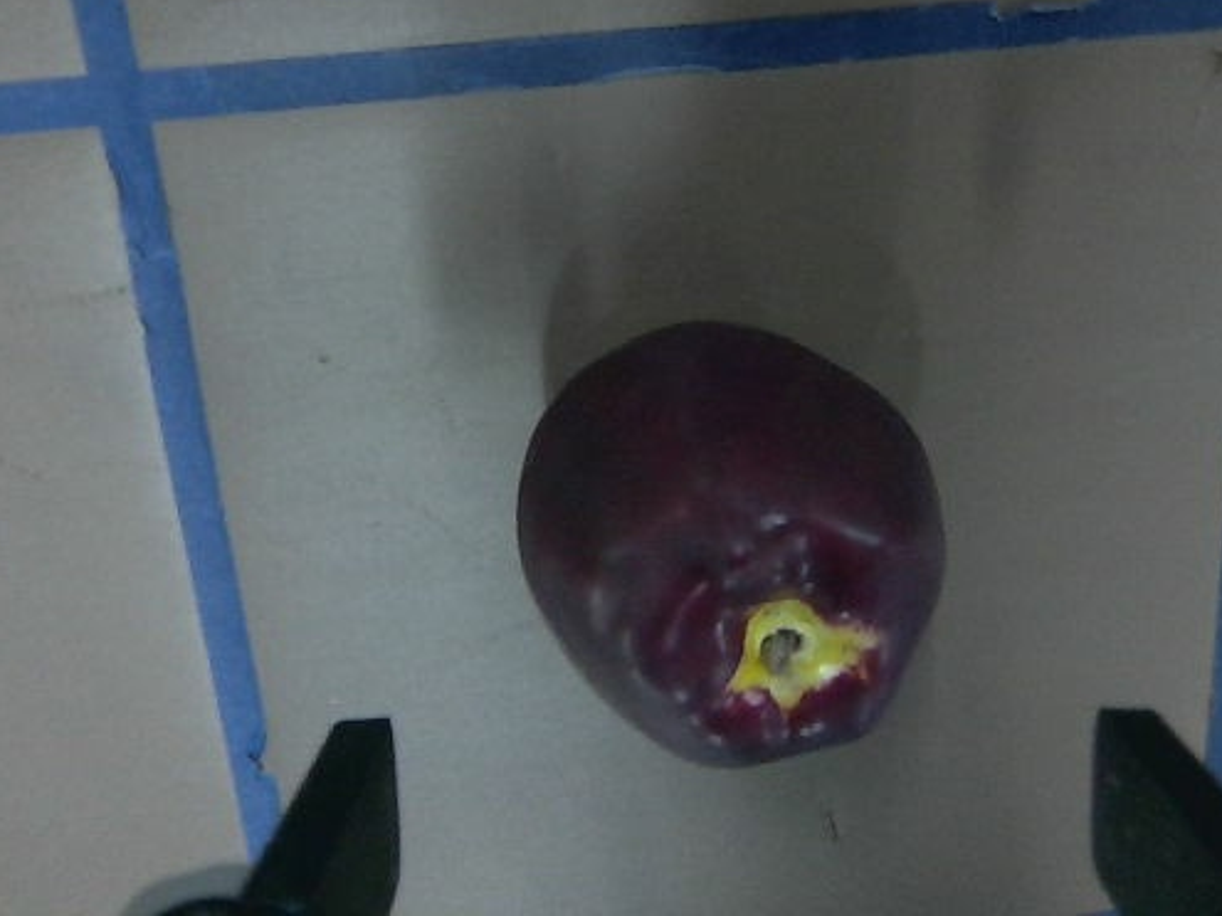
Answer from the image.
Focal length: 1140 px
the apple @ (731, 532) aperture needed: 3.0 inches
